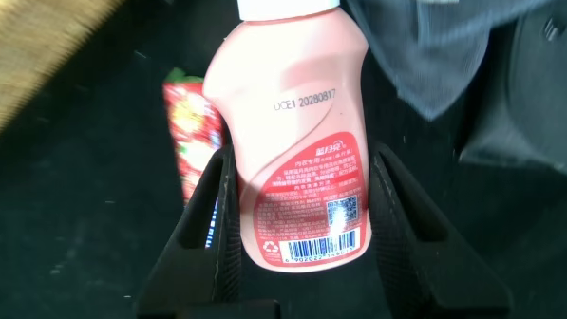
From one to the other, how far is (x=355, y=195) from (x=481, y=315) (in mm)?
48

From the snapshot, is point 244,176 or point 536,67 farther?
point 536,67

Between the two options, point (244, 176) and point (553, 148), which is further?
point (553, 148)

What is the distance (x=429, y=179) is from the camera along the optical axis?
8.61 inches

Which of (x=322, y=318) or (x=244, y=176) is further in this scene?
(x=322, y=318)

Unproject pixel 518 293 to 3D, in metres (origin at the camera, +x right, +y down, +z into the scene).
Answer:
(0.189, 0.108, 0.250)

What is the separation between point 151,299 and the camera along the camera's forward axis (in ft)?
0.216

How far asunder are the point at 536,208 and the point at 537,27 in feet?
0.437

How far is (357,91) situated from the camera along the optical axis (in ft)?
0.317

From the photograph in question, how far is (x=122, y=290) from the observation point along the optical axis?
0.238m

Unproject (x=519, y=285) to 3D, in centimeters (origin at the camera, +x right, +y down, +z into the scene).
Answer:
(18.8, 10.0, 24.7)

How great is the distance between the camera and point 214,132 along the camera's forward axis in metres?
0.186

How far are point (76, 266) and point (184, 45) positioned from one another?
188mm

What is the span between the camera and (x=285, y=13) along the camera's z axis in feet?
0.271

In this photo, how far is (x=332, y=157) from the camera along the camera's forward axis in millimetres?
96

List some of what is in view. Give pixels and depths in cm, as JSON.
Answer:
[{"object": "pink bottle", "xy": [294, 134], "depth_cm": 9.2}, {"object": "red snack packet", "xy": [187, 134], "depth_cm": 18.6}]

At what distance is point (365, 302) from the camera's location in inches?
9.73

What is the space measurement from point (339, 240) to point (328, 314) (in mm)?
175
